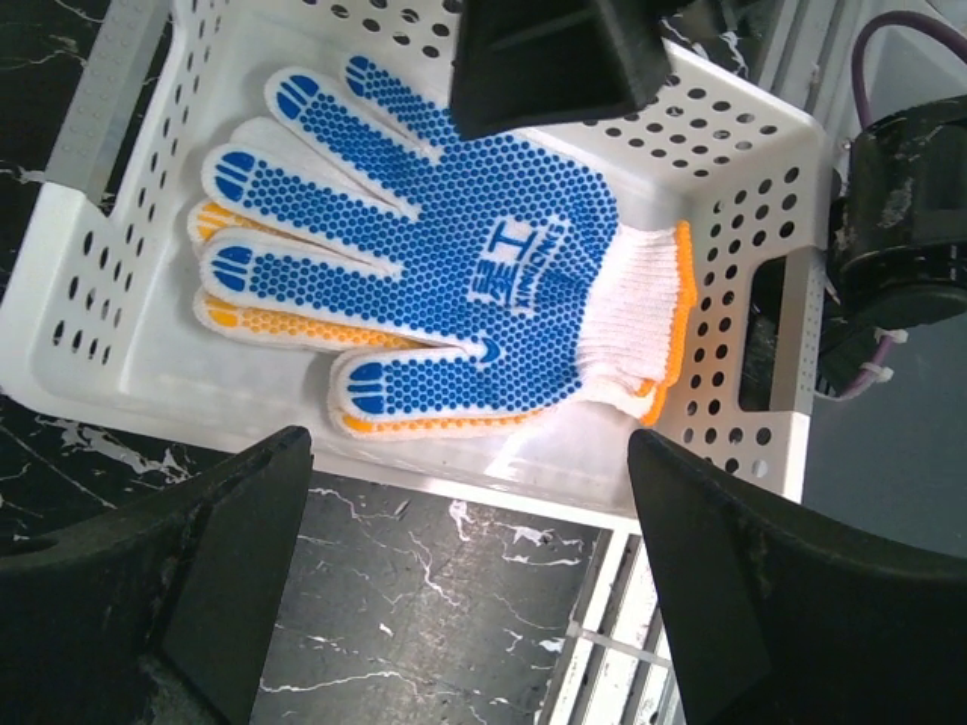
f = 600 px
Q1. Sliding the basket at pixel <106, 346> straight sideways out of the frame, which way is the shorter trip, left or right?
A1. Left

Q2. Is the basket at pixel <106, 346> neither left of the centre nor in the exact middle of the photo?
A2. No

